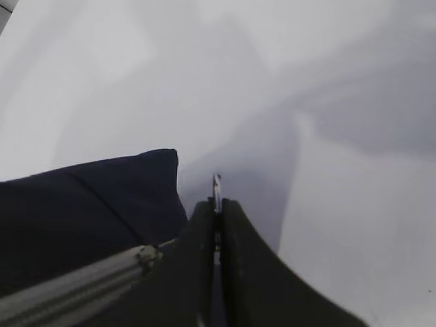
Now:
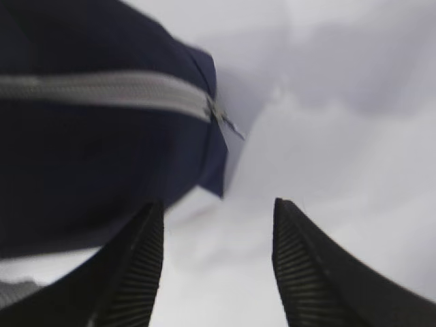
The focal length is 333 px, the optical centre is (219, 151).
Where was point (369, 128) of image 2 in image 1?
[424, 189]
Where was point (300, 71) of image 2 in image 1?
[319, 143]
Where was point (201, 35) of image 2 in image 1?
[208, 135]
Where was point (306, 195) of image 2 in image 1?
[374, 294]
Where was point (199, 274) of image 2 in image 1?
out of view
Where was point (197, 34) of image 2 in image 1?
[205, 135]
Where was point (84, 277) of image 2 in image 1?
on the gripper
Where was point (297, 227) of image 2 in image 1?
on the gripper
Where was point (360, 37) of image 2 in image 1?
[375, 90]
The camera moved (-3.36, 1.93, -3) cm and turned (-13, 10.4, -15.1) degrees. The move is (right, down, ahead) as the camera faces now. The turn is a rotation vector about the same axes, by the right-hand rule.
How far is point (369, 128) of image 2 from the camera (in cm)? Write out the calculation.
Match in image 1: (424, 189)
Lens distortion: small
Corrected for the turn = (424, 189) rotated by (13, -10.4, 15.1) degrees = (341, 153)
Shift in x = 341 - 369 = -28 px
Pixels from centre = 341 - 219 = 122 px
Depth = (focal length * move right - pixels from centre * move ahead) / shift = (333 * (-3.36) - 122 * (-3)) / (-28) = (-1118.88 - (-366)) / (-28) = -752.88 / (-28) = 26.9 cm
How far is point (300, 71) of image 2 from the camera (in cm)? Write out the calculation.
Match in image 1: (319, 143)
Lens distortion: small
Corrected for the turn = (319, 143) rotated by (13, -10.4, 15.1) degrees = (266, 87)
Shift in x = 266 - 300 = -34 px
Pixels from centre = 266 - 219 = 47 px
Depth = (focal length * move right - pixels from centre * move ahead) / shift = (333 * (-3.36) - 47 * (-3)) / (-34) = (-1118.88 - (-141)) / (-34) = -977.88 / (-34) = 28.8 cm
